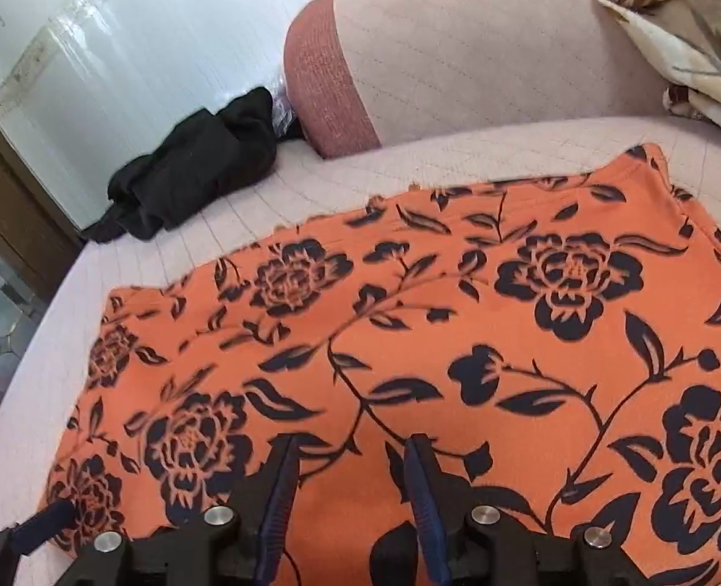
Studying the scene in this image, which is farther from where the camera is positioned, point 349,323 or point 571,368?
point 349,323

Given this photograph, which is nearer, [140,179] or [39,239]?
[140,179]

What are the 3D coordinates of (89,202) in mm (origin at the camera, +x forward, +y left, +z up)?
(879, 774, 290)

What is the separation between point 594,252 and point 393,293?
0.110 m

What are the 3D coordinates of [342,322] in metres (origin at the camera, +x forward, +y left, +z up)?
(0.191, 0.009, -0.015)

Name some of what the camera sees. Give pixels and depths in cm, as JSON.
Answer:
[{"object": "orange garment", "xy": [498, 353], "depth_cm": 15.2}]

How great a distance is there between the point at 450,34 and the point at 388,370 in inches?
14.97

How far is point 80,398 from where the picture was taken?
0.227 meters

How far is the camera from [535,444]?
0.396 ft

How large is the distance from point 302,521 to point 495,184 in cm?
23.2

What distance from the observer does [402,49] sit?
0.364 meters

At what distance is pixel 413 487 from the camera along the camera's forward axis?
9.2 centimetres

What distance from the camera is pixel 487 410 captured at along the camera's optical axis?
5.41 inches

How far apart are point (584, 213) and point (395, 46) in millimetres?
300

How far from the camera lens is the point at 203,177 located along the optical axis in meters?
0.411

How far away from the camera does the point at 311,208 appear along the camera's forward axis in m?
0.355

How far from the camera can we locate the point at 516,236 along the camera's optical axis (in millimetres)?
205

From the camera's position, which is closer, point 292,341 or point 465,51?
point 292,341
